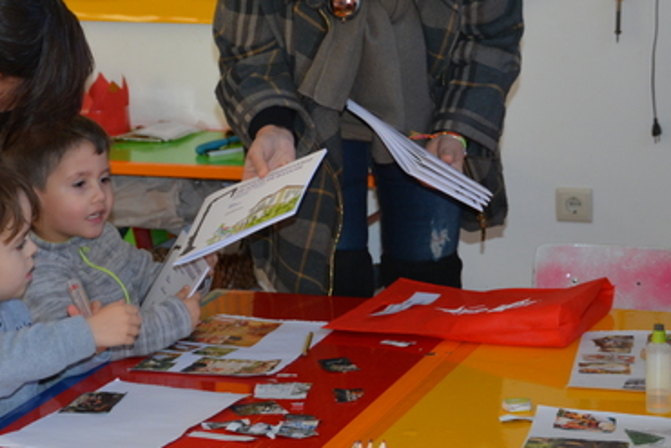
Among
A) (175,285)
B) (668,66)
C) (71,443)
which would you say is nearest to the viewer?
(71,443)

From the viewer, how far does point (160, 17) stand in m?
4.11

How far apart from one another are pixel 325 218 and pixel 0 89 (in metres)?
0.90

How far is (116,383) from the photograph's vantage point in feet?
6.64

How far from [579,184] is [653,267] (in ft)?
4.30

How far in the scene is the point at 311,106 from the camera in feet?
8.43

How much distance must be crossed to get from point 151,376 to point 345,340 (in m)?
0.33

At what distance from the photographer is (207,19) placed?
408cm

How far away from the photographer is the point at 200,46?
13.5ft

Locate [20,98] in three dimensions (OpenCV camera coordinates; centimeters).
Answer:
(-45, -18, 184)

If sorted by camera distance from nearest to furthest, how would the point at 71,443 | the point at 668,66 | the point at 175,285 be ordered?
1. the point at 71,443
2. the point at 175,285
3. the point at 668,66

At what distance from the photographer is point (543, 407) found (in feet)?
6.13

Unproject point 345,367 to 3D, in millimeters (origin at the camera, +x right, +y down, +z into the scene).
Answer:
(14, 218, 2051)

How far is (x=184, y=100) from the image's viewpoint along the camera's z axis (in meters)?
4.19

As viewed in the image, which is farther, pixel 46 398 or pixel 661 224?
pixel 661 224

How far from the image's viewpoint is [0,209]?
203 centimetres

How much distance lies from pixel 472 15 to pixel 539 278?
0.55 metres

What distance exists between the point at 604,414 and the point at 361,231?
925 mm

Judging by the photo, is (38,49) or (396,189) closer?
(38,49)

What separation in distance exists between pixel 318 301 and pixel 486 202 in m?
0.40

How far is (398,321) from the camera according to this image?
7.31 feet

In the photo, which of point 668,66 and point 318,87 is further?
point 668,66

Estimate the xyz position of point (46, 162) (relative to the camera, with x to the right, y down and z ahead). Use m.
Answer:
(-0.53, -0.11, 2.41)
